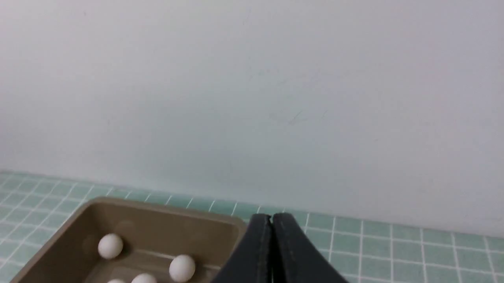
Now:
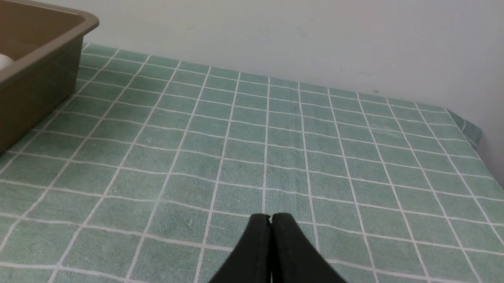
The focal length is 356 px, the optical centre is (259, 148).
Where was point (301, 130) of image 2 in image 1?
out of view
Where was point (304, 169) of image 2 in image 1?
out of view
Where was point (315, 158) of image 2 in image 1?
out of view
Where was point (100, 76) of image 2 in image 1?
hidden
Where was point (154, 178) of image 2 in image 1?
out of view
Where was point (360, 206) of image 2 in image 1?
out of view
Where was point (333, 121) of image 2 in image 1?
out of view
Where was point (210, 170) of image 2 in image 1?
out of view
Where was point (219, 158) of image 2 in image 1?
out of view
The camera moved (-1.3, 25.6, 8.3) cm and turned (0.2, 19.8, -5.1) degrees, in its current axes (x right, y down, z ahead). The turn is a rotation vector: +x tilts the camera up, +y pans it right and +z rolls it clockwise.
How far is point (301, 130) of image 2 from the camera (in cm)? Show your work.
Same point in image 1: out of view, so can't triangulate
Depth by eye ≈ 46.9 cm
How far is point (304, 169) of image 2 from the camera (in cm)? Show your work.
Same point in image 1: out of view, so can't triangulate
Depth by eye ≈ 40.4 cm
